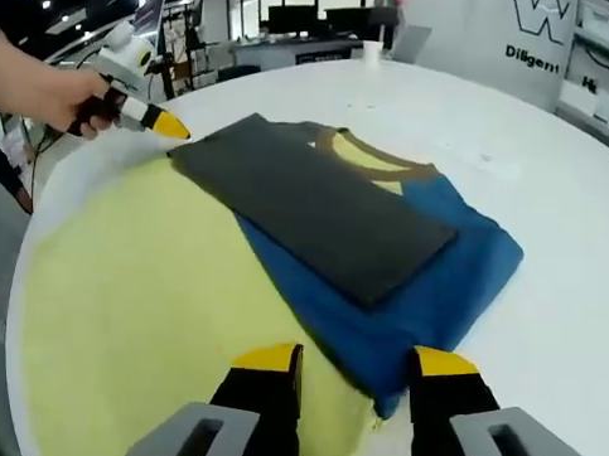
> Depth-wise, the yellow template located at (x=146, y=314) or the tan collar located at (x=367, y=150): which comes first?
The yellow template.
> How much extra distance from the camera does pixel (x=220, y=120) have compared with the dark grey panel located at (x=310, y=207)? Measure in cm. Round it.
Approx. 19 cm.
> So how far away from us is the shirt located at (x=436, y=289) in this picture? Measure in cm. Round it.
Approx. 14 cm.
